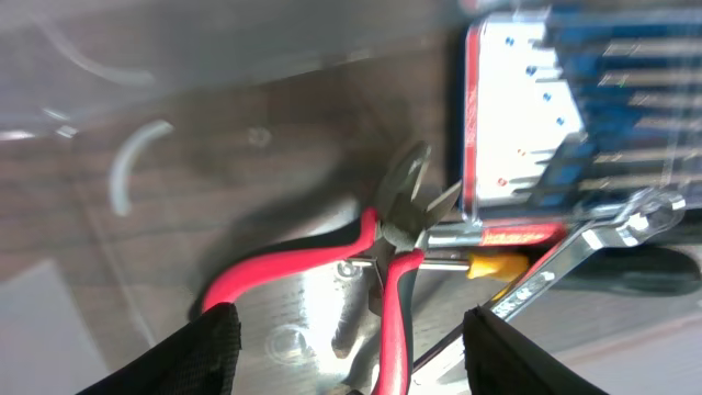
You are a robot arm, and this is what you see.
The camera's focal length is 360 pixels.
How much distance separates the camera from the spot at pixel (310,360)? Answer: 16.0 cm.
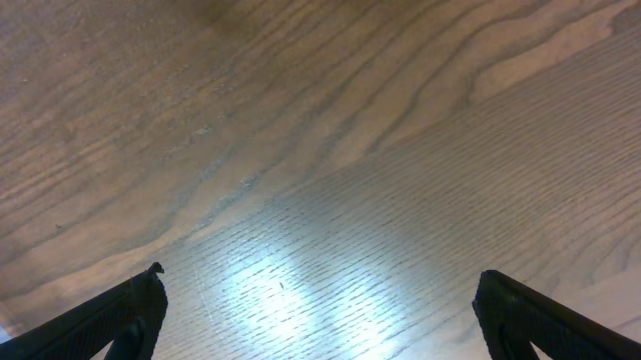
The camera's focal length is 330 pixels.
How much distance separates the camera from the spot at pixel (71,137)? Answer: 21.0 cm.
